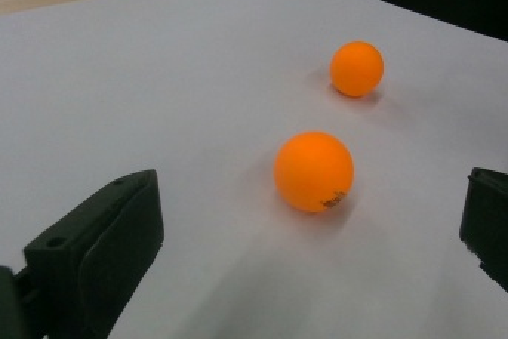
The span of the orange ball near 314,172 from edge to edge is 4 cm.
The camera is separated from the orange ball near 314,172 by 14 cm.
